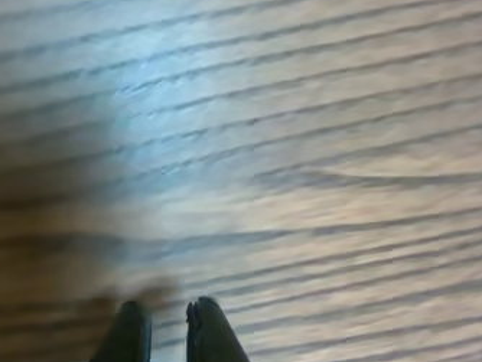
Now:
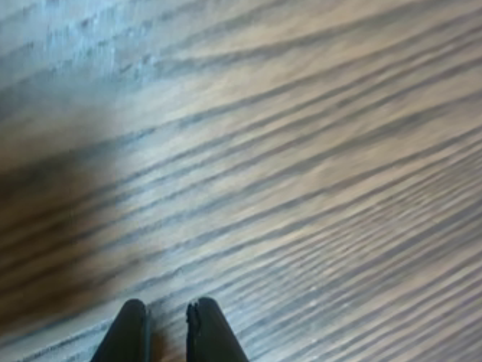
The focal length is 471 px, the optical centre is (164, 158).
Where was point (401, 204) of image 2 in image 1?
out of view
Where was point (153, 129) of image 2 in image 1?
[291, 231]
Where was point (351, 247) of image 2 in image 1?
out of view
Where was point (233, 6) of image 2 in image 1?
[384, 134]
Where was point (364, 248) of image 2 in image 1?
out of view
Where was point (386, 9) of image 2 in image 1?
out of view
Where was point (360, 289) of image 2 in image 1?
out of view
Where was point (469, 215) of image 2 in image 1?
out of view
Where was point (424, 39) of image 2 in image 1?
out of view
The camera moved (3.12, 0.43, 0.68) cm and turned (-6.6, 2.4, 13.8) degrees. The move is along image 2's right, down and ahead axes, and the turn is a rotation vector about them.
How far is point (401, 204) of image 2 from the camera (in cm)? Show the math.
Same point in image 1: out of view, so can't triangulate
Estimated depth ≈ 13.5 cm
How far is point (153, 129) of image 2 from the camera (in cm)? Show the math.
Same point in image 1: (291, 231)
Lens distortion: small
Corrected for the turn = (291, 231) rotated by (6.6, -2.4, -13.8) degrees = (276, 147)
Shift in x = 276 - 153 = 123 px
Pixels from centre = 276 - 164 = 112 px
Depth = (focal length × move right - pixels from centre × move ahead) / shift = (471 × 3.12 - 112 × 0.68) / 123 = (1469.52 - 76.16) / 123 = 1393.36 / 123 = 11.3 cm
